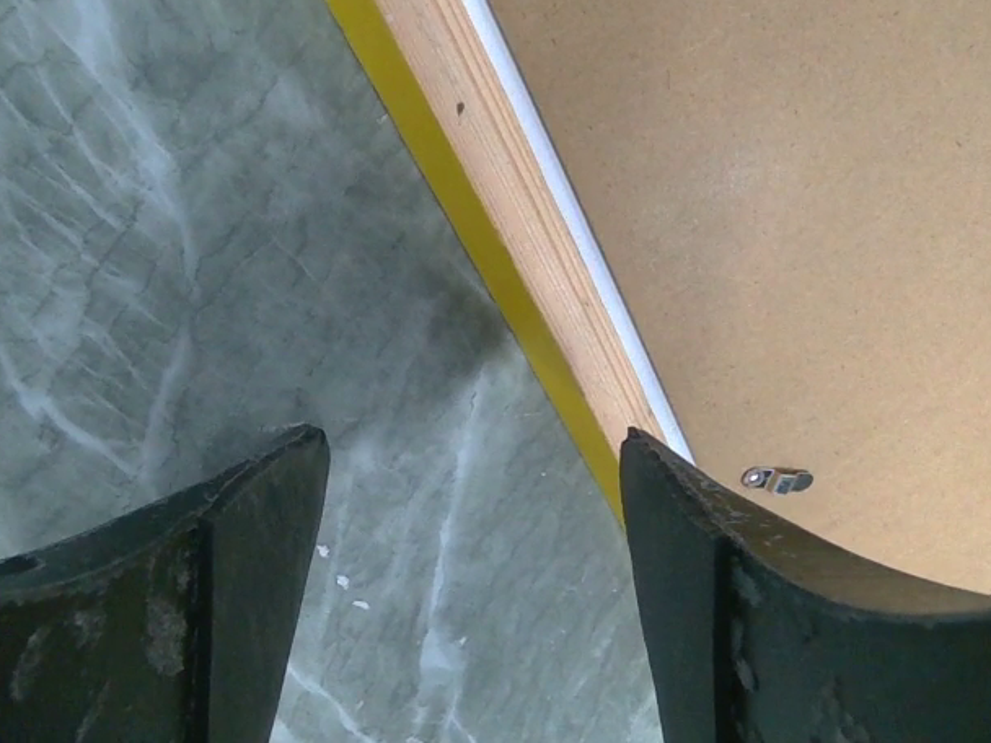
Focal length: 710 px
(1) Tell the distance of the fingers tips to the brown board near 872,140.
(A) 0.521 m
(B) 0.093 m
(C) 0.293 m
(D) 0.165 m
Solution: (D) 0.165 m
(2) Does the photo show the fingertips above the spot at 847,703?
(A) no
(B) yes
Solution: (B) yes
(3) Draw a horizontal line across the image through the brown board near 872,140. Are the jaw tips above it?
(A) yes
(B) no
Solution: (B) no
